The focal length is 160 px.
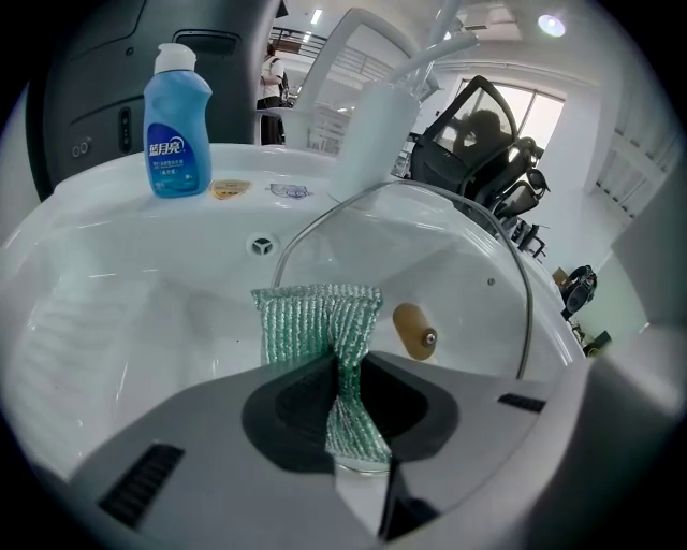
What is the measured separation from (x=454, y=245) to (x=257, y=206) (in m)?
0.270

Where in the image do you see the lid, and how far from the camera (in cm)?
[461,269], 22.7 cm

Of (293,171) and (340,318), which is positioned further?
(293,171)

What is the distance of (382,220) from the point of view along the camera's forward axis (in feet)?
0.527

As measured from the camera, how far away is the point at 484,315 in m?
0.195

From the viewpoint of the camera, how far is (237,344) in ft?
0.497

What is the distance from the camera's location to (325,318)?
3.91 inches

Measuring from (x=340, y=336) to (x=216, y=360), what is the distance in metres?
0.147

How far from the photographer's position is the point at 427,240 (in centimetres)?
20.6

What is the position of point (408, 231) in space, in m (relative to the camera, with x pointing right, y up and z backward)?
(0.077, 0.049, -0.183)

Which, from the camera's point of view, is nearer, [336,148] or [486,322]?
[486,322]

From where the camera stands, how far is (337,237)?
153 mm

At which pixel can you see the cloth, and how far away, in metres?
(317, 315), 0.100 metres

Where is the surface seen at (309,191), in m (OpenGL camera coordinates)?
(-0.034, 0.080, -0.150)

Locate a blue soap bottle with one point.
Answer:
(177, 125)

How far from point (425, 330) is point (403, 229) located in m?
0.114

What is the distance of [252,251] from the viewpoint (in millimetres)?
126

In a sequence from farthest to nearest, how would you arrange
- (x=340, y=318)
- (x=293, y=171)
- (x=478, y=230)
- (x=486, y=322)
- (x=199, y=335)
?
(x=478, y=230)
(x=486, y=322)
(x=293, y=171)
(x=199, y=335)
(x=340, y=318)

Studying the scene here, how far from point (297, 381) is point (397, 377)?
4.7 centimetres

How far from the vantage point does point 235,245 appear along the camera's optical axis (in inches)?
4.60
